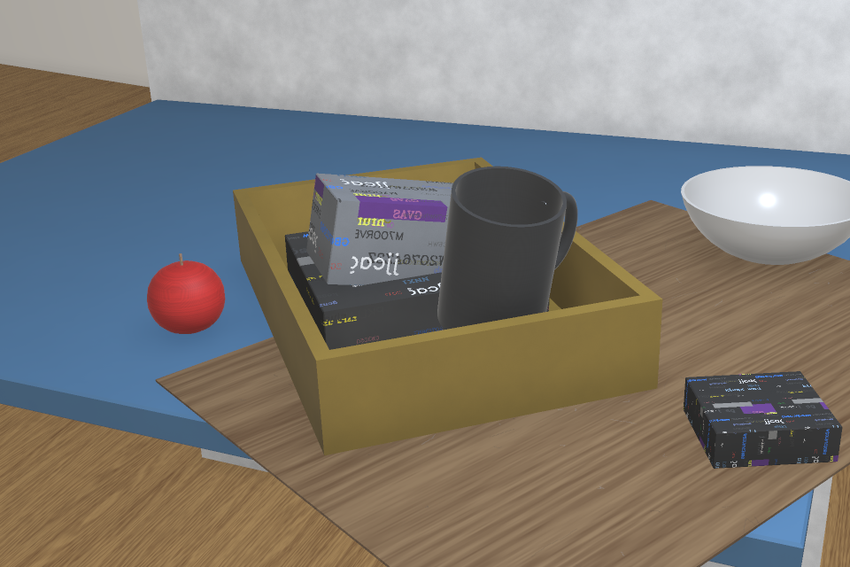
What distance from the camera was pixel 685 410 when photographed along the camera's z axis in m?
0.78

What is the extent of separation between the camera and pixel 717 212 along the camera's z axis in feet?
3.61

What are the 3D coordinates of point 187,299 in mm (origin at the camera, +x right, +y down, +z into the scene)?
(-200, 14, 902)

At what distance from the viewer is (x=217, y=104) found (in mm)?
1674

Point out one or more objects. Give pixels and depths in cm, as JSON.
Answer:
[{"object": "box", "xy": [761, 420], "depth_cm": 71.8}]

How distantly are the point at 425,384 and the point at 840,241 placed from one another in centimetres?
46.3

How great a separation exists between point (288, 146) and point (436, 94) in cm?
22.9

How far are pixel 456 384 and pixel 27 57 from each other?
498.0cm

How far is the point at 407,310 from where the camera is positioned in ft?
2.80

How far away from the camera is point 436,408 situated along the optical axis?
76.3 centimetres

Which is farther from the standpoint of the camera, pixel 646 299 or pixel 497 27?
pixel 497 27

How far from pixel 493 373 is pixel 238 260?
0.41 meters

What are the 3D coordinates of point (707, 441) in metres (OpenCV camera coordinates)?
(0.192, 0.107, 0.727)

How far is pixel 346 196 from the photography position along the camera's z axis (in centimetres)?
85.1

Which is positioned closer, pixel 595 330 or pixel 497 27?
pixel 595 330

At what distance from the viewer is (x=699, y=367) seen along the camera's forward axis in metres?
0.85

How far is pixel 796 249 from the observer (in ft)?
3.21

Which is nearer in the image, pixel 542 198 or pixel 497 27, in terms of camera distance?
pixel 542 198
